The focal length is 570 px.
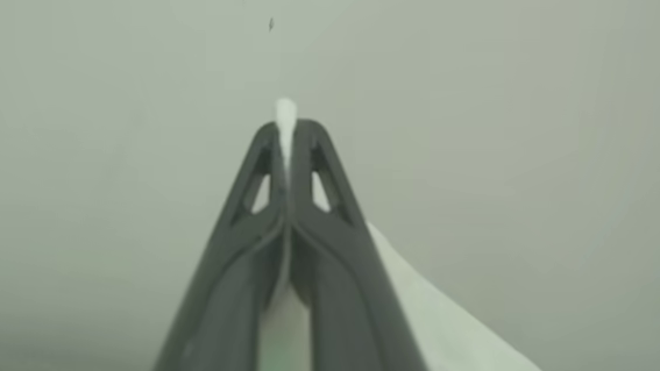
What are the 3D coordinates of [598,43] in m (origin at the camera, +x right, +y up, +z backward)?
(0.256, 0.136, -0.544)

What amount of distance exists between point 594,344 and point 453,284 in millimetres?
223

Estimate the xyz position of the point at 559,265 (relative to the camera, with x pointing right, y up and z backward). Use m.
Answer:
(0.247, -0.085, -0.643)

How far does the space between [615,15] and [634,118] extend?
11.4 centimetres

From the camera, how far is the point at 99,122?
44.6 cm

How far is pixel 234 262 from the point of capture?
0.076 meters

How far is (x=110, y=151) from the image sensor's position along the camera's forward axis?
0.459m

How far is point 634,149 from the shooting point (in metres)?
0.608

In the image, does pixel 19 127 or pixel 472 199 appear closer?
pixel 19 127

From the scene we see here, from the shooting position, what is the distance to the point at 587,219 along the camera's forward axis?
0.627m

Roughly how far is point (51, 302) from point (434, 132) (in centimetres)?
38.3

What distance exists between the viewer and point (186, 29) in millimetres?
436

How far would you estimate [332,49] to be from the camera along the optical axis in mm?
476

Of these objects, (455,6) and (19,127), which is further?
(455,6)

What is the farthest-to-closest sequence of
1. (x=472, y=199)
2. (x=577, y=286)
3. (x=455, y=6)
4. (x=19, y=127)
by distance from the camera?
1. (x=577, y=286)
2. (x=472, y=199)
3. (x=455, y=6)
4. (x=19, y=127)

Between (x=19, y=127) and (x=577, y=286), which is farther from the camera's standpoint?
(x=577, y=286)

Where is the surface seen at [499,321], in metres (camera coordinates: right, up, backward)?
(0.185, -0.147, -0.650)

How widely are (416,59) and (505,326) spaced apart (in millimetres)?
329

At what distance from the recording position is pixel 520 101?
54.8 centimetres

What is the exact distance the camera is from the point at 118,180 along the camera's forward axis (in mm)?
470

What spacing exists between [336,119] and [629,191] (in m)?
0.343

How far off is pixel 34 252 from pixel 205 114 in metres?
0.193

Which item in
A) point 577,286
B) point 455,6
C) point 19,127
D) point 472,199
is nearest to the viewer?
point 19,127
